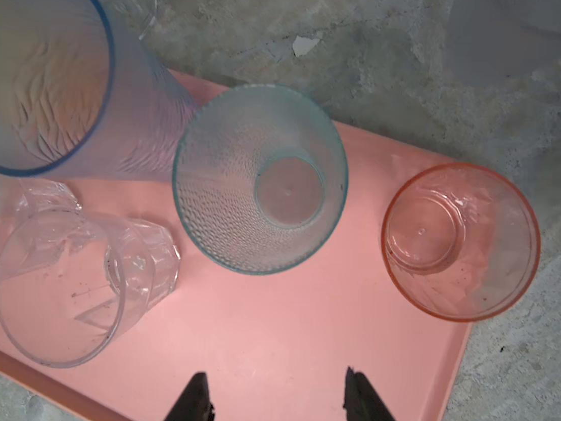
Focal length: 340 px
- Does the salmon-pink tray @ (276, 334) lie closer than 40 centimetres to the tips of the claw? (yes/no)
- Yes
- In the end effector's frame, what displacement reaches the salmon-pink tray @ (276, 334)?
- 0.4 centimetres right / 11.6 centimetres down / 12.7 centimetres forward
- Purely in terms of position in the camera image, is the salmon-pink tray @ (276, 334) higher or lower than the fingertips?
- Higher
